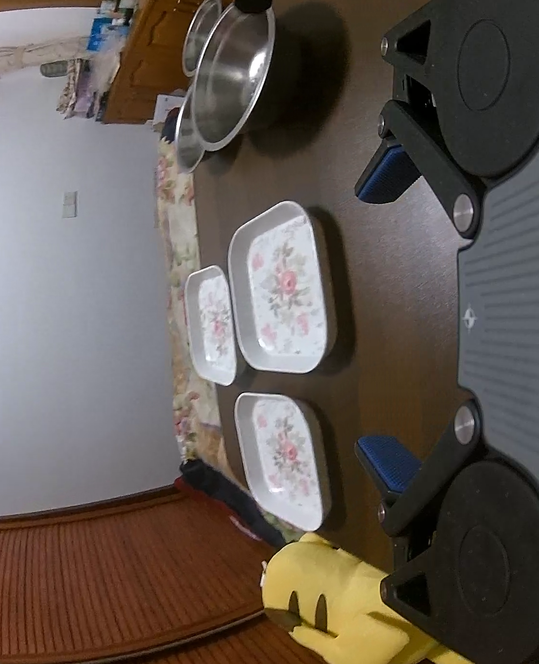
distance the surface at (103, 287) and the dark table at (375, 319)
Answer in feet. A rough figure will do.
7
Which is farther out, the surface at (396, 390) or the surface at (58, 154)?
surface at (58, 154)
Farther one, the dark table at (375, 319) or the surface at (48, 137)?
surface at (48, 137)
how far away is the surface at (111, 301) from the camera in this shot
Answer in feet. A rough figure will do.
7
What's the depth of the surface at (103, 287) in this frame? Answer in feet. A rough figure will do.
7
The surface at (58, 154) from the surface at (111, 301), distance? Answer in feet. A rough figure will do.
3
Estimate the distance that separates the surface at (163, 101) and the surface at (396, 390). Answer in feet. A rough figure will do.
7
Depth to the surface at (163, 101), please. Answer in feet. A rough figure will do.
6
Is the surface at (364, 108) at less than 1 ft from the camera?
Yes
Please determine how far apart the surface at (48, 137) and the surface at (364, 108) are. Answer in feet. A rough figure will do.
8
